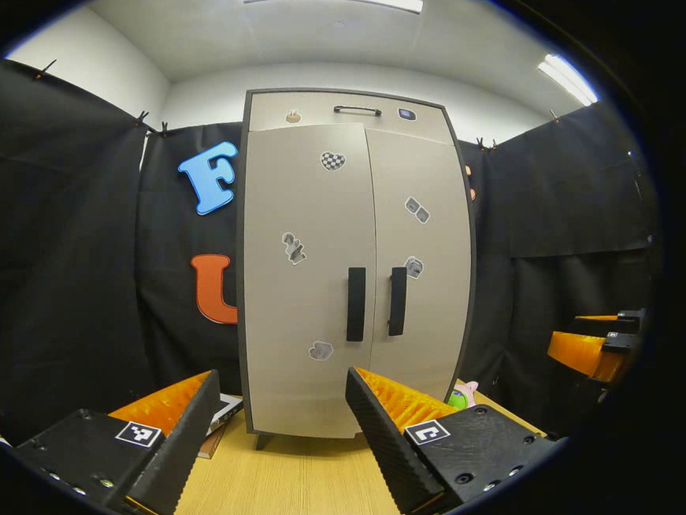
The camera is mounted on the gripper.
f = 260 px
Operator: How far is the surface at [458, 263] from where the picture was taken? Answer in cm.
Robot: 50.2 cm
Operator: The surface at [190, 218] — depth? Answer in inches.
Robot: 34.9 in
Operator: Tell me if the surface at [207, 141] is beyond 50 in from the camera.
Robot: No
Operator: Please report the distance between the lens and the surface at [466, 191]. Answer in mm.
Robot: 507 mm
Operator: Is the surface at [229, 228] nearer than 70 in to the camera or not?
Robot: Yes
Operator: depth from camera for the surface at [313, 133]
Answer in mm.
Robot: 455 mm
